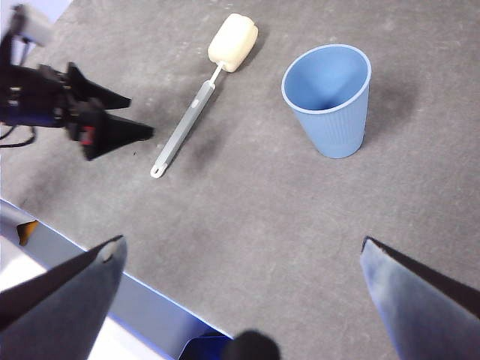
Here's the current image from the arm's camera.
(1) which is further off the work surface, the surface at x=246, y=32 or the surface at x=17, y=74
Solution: the surface at x=17, y=74
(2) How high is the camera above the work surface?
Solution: approx. 0.354 m
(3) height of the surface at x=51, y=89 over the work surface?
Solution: approx. 0.176 m
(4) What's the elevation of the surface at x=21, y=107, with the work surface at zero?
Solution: approx. 0.188 m
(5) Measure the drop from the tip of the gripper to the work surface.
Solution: approx. 0.232 m
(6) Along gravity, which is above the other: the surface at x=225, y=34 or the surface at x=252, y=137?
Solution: the surface at x=225, y=34
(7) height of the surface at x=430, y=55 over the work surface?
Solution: approx. 0.000 m
